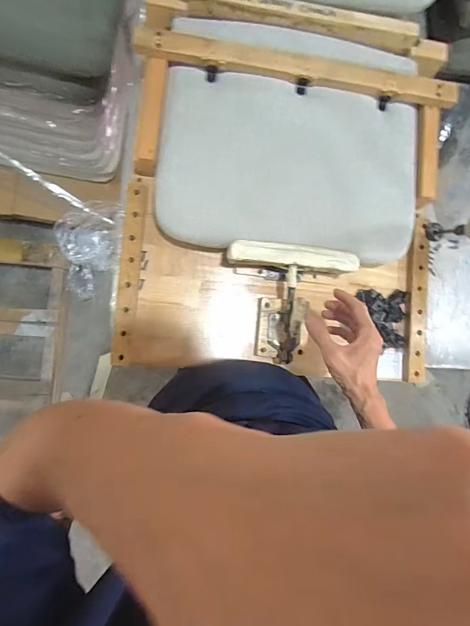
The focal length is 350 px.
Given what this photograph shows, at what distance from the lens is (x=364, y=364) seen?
436 mm

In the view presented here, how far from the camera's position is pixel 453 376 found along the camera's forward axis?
140.1 cm

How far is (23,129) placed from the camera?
3.203 feet

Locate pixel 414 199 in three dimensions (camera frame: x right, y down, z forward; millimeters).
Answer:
(313, -198, 607)

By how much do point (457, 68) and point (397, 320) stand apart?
0.547 m

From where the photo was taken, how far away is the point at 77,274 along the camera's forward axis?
1.223 metres

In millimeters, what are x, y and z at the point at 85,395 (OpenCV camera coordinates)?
(-540, 298, 1262)

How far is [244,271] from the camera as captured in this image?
60.3 cm

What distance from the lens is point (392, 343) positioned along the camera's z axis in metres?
0.631

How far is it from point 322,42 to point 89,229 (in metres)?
0.884

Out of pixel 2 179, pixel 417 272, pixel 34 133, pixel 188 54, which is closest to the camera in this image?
pixel 188 54

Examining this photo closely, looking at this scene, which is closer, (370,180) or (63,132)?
(370,180)

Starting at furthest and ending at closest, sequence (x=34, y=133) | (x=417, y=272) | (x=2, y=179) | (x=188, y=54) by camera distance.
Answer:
1. (x=2, y=179)
2. (x=34, y=133)
3. (x=417, y=272)
4. (x=188, y=54)

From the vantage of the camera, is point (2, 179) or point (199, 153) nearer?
point (199, 153)

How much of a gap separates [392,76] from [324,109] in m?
0.138

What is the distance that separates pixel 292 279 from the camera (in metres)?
0.561

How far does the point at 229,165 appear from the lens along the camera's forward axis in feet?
1.854

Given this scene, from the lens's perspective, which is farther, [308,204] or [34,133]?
[34,133]

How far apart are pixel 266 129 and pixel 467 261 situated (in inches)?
17.89

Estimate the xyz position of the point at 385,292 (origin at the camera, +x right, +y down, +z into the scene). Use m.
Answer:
(0.273, -0.037, 0.635)

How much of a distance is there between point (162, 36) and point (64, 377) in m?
1.127

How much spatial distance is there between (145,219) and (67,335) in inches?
33.88

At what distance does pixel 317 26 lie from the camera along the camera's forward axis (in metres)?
0.599
